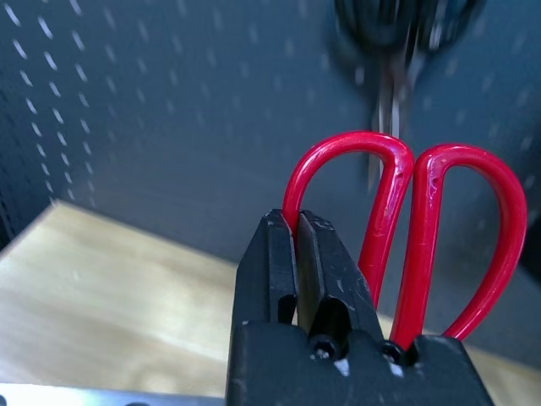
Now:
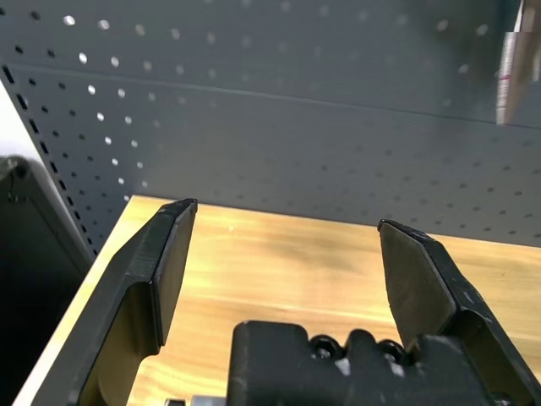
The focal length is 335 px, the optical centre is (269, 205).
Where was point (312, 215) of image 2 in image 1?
[216, 256]
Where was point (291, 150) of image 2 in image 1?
[202, 202]
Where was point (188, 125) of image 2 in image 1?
[116, 159]
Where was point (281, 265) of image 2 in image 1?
[169, 298]
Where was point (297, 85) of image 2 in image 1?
[211, 153]
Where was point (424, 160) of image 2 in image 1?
hidden
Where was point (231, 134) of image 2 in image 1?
[152, 176]
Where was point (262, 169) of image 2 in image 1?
[176, 210]
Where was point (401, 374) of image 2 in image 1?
on the gripper
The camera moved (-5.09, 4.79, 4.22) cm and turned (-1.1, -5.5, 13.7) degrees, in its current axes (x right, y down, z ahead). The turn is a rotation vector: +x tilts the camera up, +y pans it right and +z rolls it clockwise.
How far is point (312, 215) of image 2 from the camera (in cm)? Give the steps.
In image 1: (216, 256)
Lens distortion: small
Corrected for the turn = (216, 256) rotated by (1.1, 5.5, -13.7) degrees = (261, 256)
Disparity in x = 261 − 312 = -51 px
Pixels from centre = 261 − 269 = -8 px
Depth = (focal length × move right − pixels from centre × move ahead) / disparity = (335 × (-5.09) − (-8) × 4.22) / (-51) = (-1705.15 − (-33.76)) / (-51) = -1671.39 / (-51) = 32.8 cm
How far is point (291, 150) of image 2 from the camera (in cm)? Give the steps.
In image 1: (202, 202)
Lens distortion: small
Corrected for the turn = (202, 202) rotated by (1.1, 5.5, -13.7) degrees = (235, 208)
Disparity in y = 208 − 150 = 58 px
Pixels from centre = 208 − 205 = 3 px
Depth = (focal length × move down − pixels from centre × move ahead) / disparity = (335 × 4.79 − 3 × 4.22) / 58 = (1604.65 − 12.66) / 58 = 1591.99 / 58 = 27.4 cm
